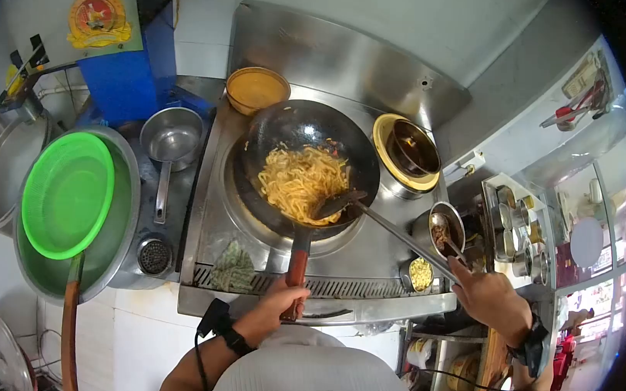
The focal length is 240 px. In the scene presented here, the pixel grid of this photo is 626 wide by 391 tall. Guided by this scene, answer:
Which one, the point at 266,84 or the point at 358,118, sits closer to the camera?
the point at 266,84

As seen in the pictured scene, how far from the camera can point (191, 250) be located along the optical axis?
0.487 meters

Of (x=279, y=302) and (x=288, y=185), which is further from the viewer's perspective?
(x=288, y=185)

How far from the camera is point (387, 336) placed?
1318 mm

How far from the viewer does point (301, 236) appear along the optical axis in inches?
18.24

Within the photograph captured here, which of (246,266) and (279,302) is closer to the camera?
(279,302)

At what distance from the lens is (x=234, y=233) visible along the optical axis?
56.9cm

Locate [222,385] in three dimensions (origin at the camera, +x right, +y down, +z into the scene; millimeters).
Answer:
(-100, 227, 199)

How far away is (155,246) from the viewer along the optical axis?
1.491ft

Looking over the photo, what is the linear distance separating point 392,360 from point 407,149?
4.543 feet

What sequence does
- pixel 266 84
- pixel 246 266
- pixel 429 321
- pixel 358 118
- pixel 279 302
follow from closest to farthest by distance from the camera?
pixel 279 302 < pixel 246 266 < pixel 266 84 < pixel 358 118 < pixel 429 321

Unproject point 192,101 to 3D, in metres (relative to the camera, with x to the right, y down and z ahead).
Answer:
(-0.353, -0.292, 0.605)

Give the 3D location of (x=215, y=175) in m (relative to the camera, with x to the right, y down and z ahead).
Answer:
(-0.263, -0.057, 0.601)

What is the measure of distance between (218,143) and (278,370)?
590mm

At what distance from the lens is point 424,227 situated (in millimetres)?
760

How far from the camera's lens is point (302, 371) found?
21.0 centimetres

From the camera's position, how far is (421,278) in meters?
0.643

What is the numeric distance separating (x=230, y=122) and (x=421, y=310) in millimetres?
841

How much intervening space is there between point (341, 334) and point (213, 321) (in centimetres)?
111.7

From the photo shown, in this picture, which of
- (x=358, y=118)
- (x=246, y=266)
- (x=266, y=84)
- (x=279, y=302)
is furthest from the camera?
(x=358, y=118)

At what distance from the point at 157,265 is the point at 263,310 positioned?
0.290 metres

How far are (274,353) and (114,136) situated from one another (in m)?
0.557

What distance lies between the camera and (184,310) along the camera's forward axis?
1.370ft
